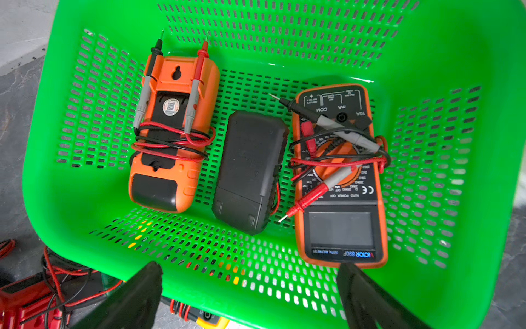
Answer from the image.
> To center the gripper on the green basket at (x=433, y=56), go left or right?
right
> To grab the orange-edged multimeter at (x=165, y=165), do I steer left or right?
left
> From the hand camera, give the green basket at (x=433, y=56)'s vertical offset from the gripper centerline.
up: 0.095 m
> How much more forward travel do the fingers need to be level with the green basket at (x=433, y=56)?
~0.121 m
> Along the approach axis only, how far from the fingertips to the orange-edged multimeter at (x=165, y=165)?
~0.113 m
